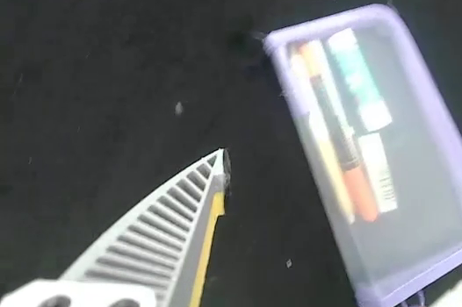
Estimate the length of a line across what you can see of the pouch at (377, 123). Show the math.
Real size ≈ 22.8 cm
Endpoints: (338, 14), (435, 280)
Size in the image = √((435 - 338)² + (280 - 14)²) = 283 px
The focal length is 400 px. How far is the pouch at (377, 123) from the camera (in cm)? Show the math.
Depth = focal length × real size / size in the image = 400 × 22.8 / 283 = 32.2 cm
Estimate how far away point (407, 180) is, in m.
0.330
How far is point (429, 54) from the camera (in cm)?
35.8
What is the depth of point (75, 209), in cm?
27.0
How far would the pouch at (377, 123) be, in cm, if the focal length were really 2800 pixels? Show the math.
Depth = focal length × real size / size in the image = 2800 × 22.8 / 283 = 225.6 cm
